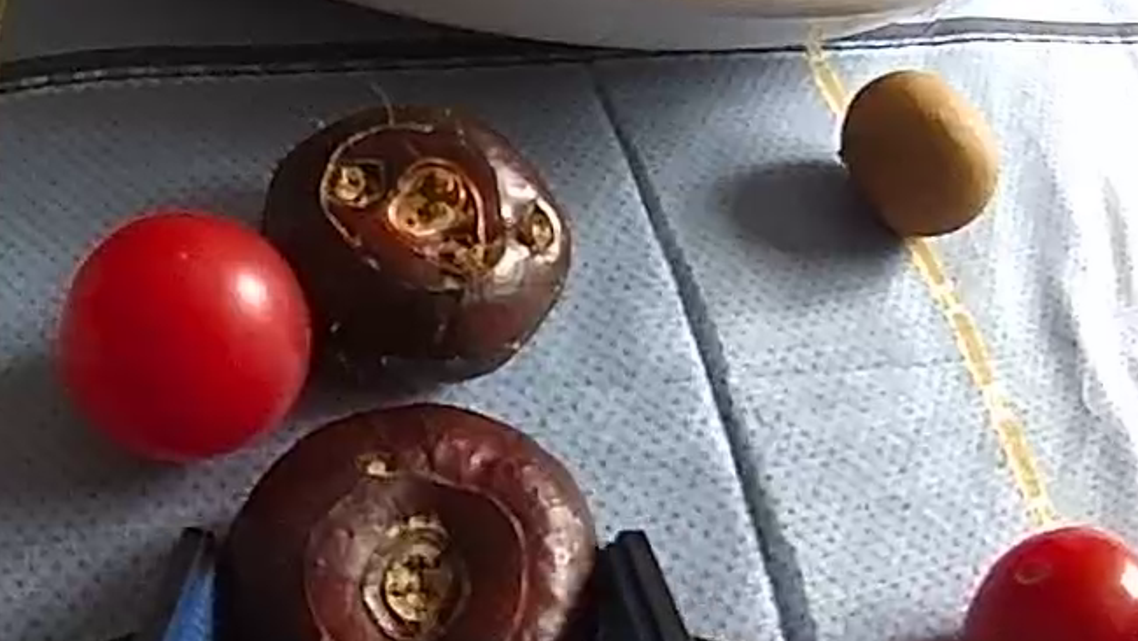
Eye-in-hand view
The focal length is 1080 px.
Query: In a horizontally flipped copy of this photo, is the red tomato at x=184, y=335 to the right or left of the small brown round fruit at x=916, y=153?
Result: right
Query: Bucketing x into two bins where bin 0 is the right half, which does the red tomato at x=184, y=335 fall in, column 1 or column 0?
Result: column 1
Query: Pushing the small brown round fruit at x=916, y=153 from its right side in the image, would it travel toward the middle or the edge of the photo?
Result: the middle
